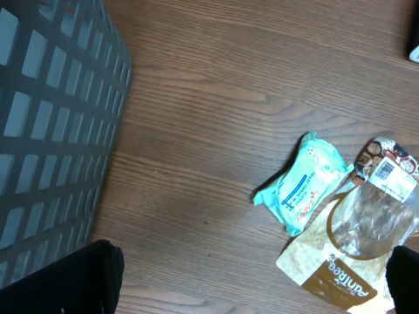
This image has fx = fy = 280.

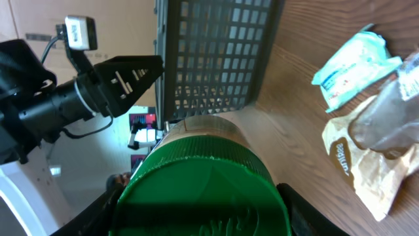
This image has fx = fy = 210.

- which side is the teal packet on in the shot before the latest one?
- right
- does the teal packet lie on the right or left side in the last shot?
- right
